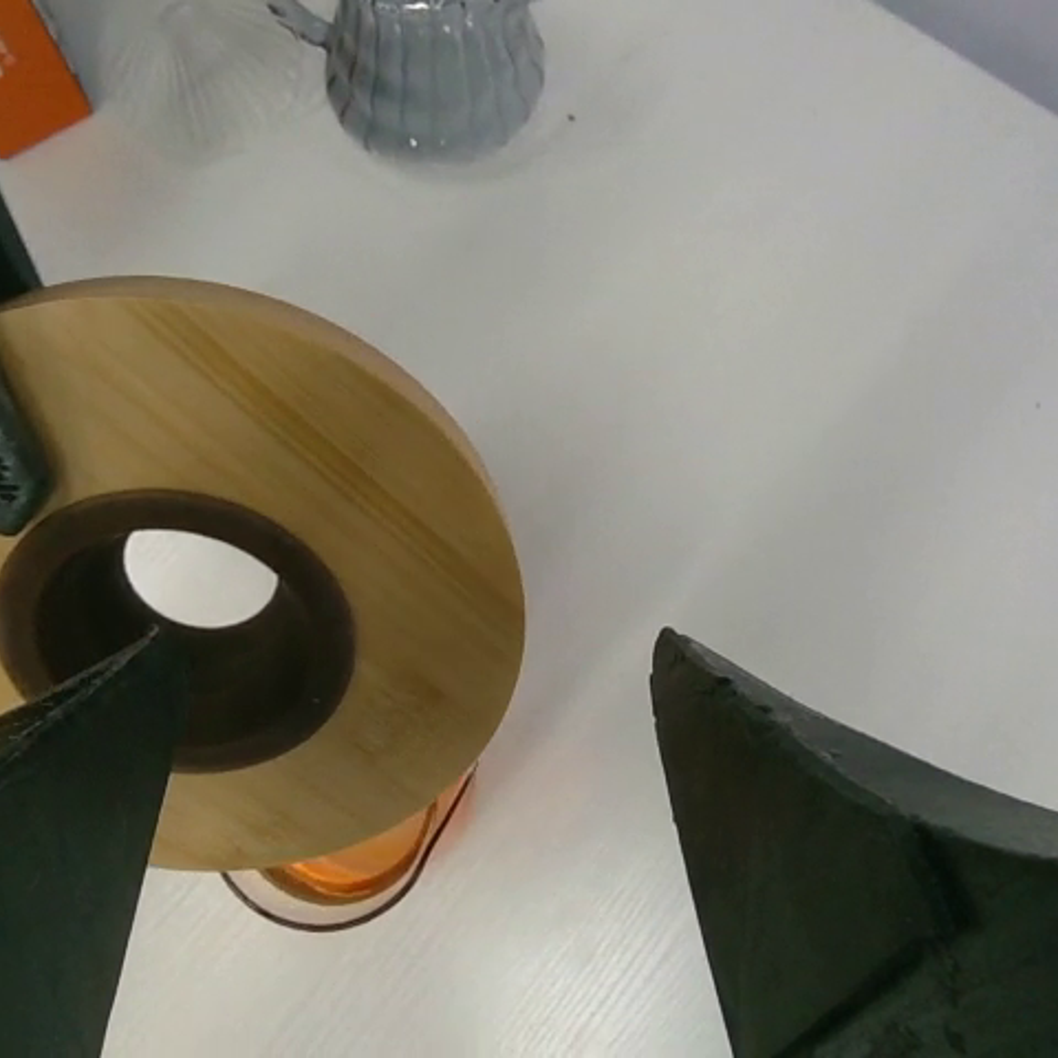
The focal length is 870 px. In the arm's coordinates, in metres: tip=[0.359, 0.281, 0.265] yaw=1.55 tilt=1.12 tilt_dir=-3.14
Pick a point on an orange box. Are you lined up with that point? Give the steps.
Orange box: at (12, 67)
Spot straight below the gripper: (419, 653)
Error right in the picture ≈ -0.206 m
Error up in the picture ≈ 0.295 m
Picture right, in the arm's axes = (cos(yaw), sin(yaw)) = (cos(1.55), sin(1.55)) = (0.021, 1.000)
Picture up, in the arm's axes = (-sin(yaw), cos(yaw)) = (-1.000, 0.021)
Move = error right · picture right + error up · picture up = -0.206 · (0.021, 1.000) + 0.295 · (-1.000, 0.021) = (-0.299, -0.200) m
Goal = tip + move = (0.359, 0.281) + (-0.299, -0.200) = (0.060, 0.081) m
Distance to move = √((-0.299)² + (-0.200)²) = 0.360 m
Lined up (within 0.02 m)? 0.360 ≥ 0.02, so no
